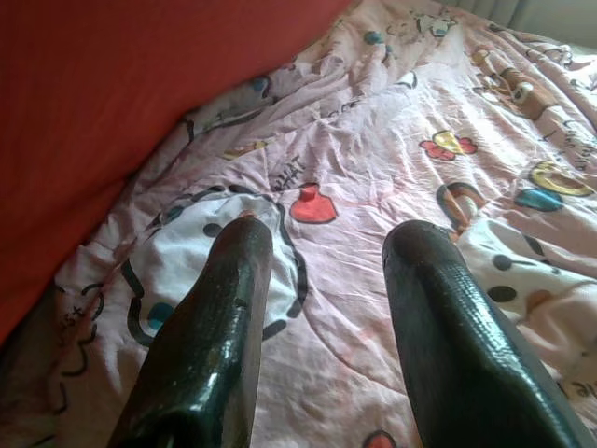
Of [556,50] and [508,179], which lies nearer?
[508,179]

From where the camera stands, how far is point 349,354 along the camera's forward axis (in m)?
0.328

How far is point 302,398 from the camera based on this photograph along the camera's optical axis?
0.996 feet

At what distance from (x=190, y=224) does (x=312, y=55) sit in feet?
1.704

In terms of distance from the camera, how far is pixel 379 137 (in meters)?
0.572

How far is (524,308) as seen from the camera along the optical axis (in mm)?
348

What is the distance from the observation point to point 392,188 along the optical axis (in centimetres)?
51.4

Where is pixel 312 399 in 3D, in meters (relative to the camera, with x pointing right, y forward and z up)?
(0.012, 0.303, -0.142)

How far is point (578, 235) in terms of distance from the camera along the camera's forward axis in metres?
0.410

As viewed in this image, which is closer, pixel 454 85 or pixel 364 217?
pixel 364 217

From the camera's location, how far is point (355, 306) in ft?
1.201

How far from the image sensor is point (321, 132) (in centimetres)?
52.5

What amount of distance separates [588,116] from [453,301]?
36.42 inches

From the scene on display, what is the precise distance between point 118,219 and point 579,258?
20.15 inches

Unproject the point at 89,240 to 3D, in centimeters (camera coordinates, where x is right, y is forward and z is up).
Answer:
(-23.1, 41.5, -1.8)

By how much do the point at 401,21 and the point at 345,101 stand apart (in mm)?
580

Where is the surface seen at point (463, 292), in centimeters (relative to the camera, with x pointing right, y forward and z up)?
(2.9, 6.5, -1.2)

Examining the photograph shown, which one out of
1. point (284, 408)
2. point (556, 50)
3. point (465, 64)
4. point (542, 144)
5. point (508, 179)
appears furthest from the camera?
point (556, 50)

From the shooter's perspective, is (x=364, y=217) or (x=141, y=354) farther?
(x=364, y=217)

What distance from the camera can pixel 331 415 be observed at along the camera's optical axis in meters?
0.295

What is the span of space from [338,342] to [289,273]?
8.2 centimetres

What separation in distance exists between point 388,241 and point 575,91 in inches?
38.48

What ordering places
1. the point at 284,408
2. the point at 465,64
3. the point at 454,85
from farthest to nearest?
1. the point at 465,64
2. the point at 454,85
3. the point at 284,408
